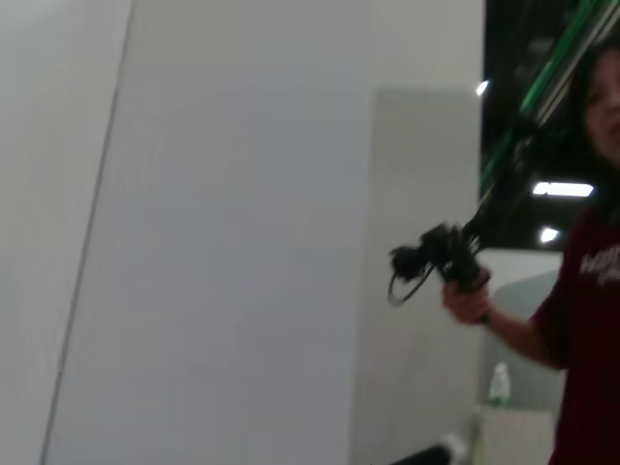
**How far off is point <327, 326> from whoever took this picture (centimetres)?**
82.8cm or so.

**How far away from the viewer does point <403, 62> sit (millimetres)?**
Roughly 2181mm.

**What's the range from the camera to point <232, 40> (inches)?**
Roughly 36.7in from the viewpoint.

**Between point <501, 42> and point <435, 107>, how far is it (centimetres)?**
It comes to 431.0cm.

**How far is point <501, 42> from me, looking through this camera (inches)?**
The camera is 232.8in from point <501, 42>.

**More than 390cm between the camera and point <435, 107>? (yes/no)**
No

